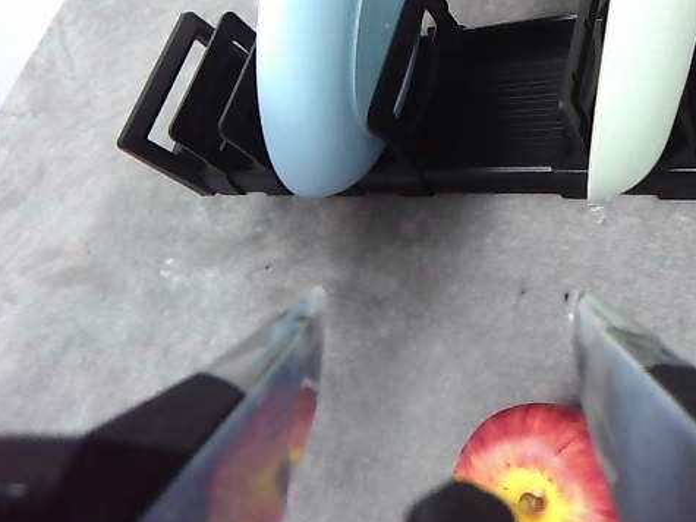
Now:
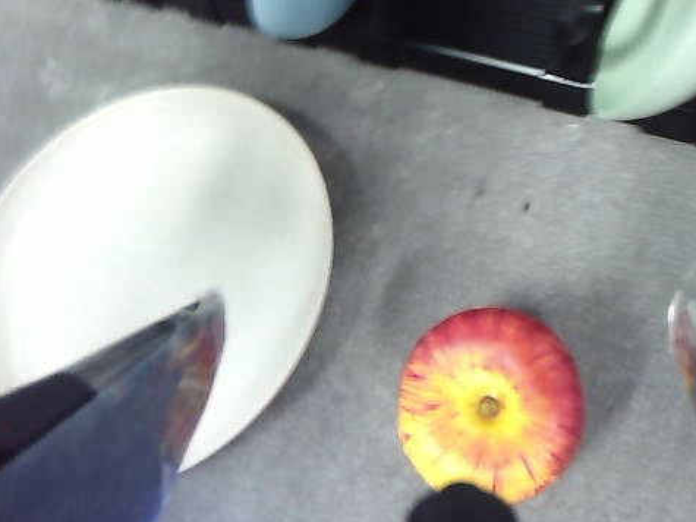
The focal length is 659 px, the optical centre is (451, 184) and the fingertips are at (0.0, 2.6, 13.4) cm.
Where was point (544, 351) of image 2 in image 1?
[570, 437]
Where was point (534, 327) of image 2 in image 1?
[560, 415]
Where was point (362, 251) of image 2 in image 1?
[429, 372]
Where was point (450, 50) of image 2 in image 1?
[470, 168]
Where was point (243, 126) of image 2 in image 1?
[317, 276]
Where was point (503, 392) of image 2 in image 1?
[541, 486]
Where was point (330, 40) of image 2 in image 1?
[374, 184]
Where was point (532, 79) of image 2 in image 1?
[545, 176]
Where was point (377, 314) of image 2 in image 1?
[450, 430]
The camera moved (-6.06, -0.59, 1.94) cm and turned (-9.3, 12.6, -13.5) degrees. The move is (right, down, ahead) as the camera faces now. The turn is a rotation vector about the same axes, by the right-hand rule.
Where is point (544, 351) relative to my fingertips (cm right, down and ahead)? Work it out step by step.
Match in image 1: (570, 437)
Lens distortion: small
Without the rotation = (570, 437) rotated by (9.3, -12.6, 13.5) degrees = (376, 323)
Disparity in x = 376 - 544 = -168 px
Pixels from centre = 376 - 451 = -75 px
Depth = (focal length × move right - pixels from centre × move ahead) / disparity = (659 × (-6.06) - (-75) × 1.94) / (-168) = (-3993.54 - (-145.5)) / (-168) = -3848.04 / (-168) = 22.9 cm
Right of the camera = (x - centre x) × depth / focal length = (544 - 451) × 22.9 / 659 = 3.2 cm
Down from the camera = (y - centre y) × depth / focal length = (351 - 184) × 22.9 / 659 = 5.8 cm
From the fingertips = (right, down, depth) - fingertips = (3.2, 5.8, 22.9) - (0.0, 2.6, 13.4) = (3.2, 3.2, 9.5) cm
Would closing now pinch that exact spot? no
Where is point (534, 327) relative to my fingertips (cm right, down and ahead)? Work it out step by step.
Match in image 1: (560, 415)
Lens distortion: small
Without the rotation = (560, 415) rotated by (9.3, -12.6, 13.5) degrees = (372, 302)
Disparity in x = 372 - 534 = -162 px
Pixels from centre = 372 - 451 = -79 px
Depth = (focal length × move right - pixels from centre × move ahead) / disparity = (659 × (-6.06) - (-79) × 1.94) / (-162) = (-3993.54 - (-153.26)) / (-162) = -3840.28 / (-162) = 23.7 cm
Right of the camera = (x - centre x) × depth / focal length = (534 - 451) × 23.7 / 659 = 3.0 cm
Down from the camera = (y - centre y) × depth / focal length = (327 - 184) × 23.7 / 659 = 5.1 cm
From the fingertips = (right, down, depth) - fingertips = (3.0, 5.1, 23.7) - (0.0, 2.6, 13.4) = (3.0, 2.5, 10.3) cm
Would closing now pinch that exact spot? no
